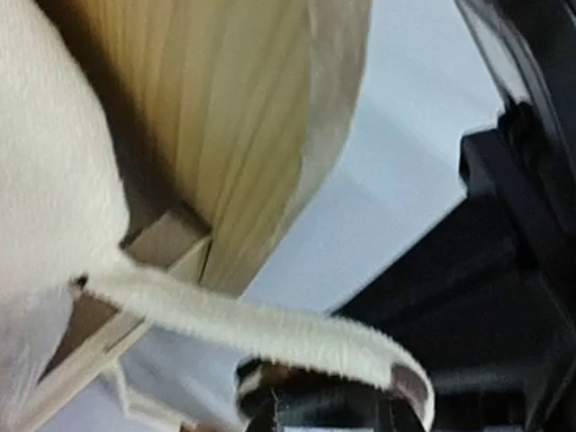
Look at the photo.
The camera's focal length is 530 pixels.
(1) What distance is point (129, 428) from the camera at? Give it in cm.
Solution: about 17.9cm
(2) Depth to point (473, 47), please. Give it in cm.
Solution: about 28.6cm
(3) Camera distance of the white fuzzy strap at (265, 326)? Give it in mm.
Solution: about 88mm
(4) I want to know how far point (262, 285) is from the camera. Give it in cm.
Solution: about 20.9cm
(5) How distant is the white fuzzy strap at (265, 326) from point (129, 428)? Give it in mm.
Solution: about 121mm
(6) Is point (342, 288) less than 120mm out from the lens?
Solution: no
